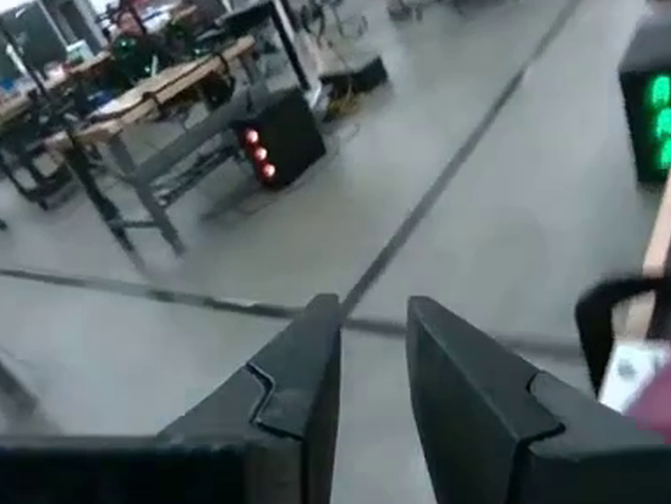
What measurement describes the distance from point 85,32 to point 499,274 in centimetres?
333.9

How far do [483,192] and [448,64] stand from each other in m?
1.988

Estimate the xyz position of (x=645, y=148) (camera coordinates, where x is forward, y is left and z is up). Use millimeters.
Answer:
(2018, -1104, 368)

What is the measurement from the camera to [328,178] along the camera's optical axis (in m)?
3.292

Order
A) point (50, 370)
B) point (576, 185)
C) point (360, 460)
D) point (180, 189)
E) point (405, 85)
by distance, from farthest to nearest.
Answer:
1. point (405, 85)
2. point (180, 189)
3. point (50, 370)
4. point (576, 185)
5. point (360, 460)

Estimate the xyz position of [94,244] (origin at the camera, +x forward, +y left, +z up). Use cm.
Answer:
(392.8, 167.4, 5.7)

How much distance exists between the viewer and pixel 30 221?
503.3 centimetres

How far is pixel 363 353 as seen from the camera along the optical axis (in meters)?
1.954

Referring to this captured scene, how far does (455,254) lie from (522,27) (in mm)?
2727

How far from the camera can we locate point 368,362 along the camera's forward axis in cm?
190.0

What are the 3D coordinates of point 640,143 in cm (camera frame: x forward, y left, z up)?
(202.1, -108.7, 38.7)

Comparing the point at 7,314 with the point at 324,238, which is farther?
the point at 7,314

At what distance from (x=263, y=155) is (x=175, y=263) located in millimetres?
791

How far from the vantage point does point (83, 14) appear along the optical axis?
380.2 cm

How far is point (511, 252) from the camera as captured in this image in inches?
82.06

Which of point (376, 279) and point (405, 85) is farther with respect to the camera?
point (405, 85)

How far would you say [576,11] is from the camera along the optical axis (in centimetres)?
397.5

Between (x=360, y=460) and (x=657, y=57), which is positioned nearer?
(x=360, y=460)

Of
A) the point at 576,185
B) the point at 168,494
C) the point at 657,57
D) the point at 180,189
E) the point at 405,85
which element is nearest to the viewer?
the point at 168,494

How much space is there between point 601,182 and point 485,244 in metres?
0.528

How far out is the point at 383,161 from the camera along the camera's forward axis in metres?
3.177

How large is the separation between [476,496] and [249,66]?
3663mm

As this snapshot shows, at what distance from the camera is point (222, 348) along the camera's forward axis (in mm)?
2316
